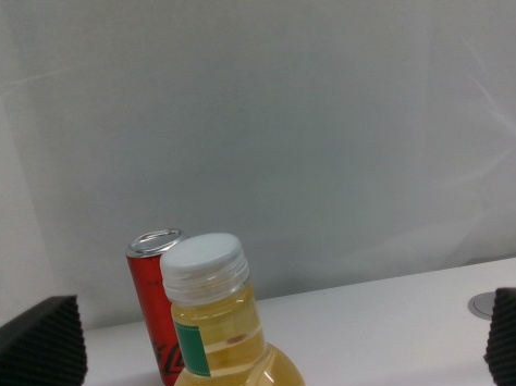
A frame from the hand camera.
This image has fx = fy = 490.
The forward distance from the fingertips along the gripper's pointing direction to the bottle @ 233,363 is 80 mm.
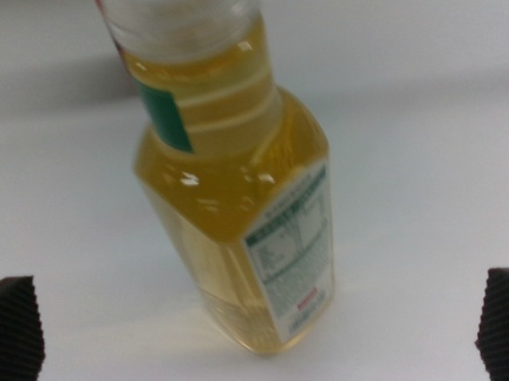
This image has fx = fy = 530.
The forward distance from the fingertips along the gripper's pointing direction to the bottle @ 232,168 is 46 mm.
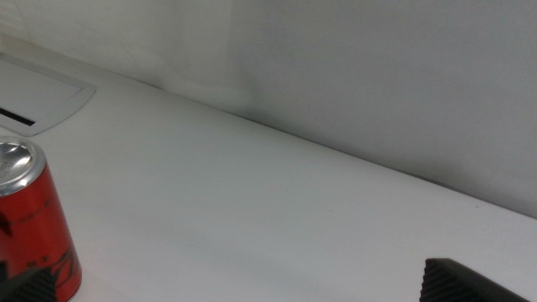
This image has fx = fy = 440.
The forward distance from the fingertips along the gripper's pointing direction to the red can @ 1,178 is 152 mm.
